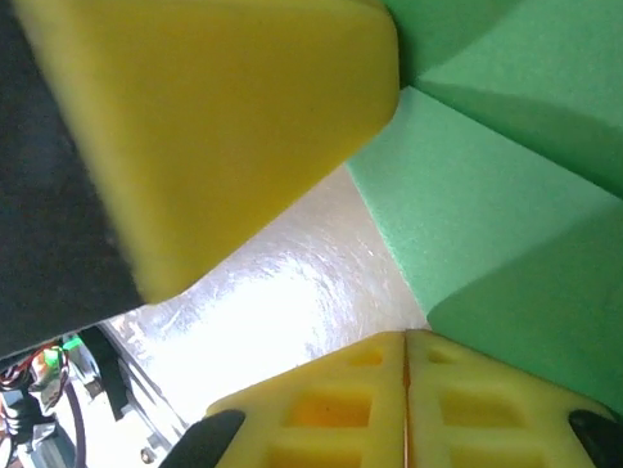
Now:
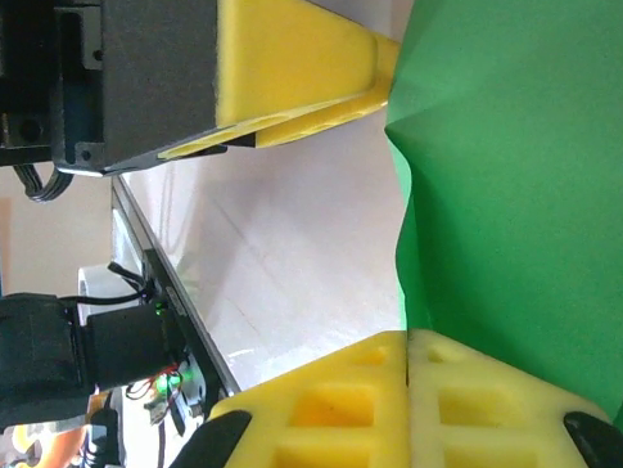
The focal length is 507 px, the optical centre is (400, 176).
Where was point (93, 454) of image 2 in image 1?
[14, 419]
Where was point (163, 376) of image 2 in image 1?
[47, 350]
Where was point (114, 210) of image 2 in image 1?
out of view
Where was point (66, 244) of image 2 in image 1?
out of view
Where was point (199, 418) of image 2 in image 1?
[102, 395]
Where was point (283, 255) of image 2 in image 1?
hidden
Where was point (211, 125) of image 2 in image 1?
moved
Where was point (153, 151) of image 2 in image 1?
moved
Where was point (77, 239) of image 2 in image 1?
out of view
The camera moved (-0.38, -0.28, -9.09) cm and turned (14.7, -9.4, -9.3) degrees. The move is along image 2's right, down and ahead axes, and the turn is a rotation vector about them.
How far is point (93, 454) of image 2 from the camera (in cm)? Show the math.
Match in image 1: (14, 419)
Lens distortion: small
Without the rotation = (14, 419) rotated by (-14.7, 9.4, 9.3) degrees = (44, 496)
Shift in x = 44 − 93 = -49 px
Pixels from centre = 44 − 400 = -356 px
Depth = (focal length × move right − pixels from centre × move ahead) / shift = (507 × (-0.38) − (-356) × (-9.09)) / (-49) = (-192.66 − 3236.04) / (-49) = -3428.7 / (-49) = 70.0 cm
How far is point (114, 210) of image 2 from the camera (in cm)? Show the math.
Match in image 1: out of view, so can't triangulate
Depth ≈ 66.1 cm
